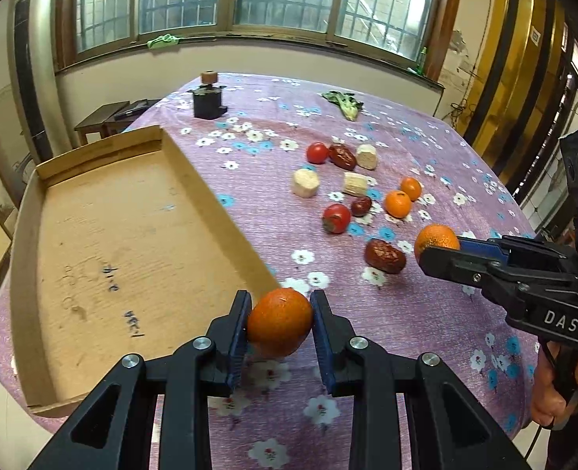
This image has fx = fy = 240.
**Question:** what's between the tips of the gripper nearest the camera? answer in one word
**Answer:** orange

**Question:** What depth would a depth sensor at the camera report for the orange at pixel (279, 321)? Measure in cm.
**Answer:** 9.5

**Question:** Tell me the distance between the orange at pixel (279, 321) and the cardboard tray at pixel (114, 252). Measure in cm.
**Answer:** 17.7

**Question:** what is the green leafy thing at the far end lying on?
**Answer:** it's lying on the table with the purple flowery cloth.

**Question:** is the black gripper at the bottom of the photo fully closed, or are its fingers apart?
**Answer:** its fingers are apart, with something round between them.

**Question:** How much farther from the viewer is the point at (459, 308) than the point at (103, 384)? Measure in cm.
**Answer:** 16.0

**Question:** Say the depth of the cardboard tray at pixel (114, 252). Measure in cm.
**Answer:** 17.9

